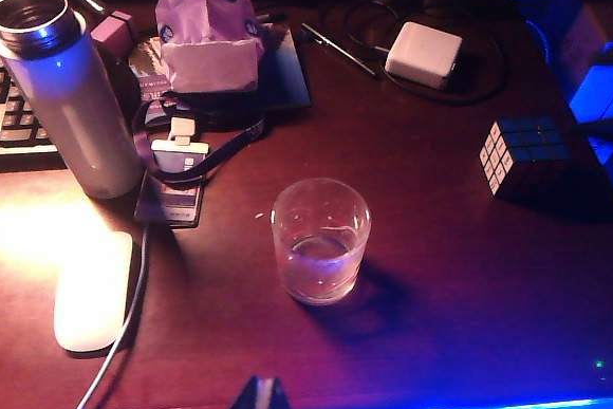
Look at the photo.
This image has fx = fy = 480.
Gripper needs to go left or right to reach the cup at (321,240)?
right
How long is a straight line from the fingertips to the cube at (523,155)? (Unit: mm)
about 431 millimetres
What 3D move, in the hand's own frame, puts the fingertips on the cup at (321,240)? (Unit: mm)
right 17 millimetres, down 182 millimetres and forward 315 millimetres
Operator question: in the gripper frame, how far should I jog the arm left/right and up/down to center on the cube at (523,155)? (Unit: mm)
right 210 millimetres and down 113 millimetres
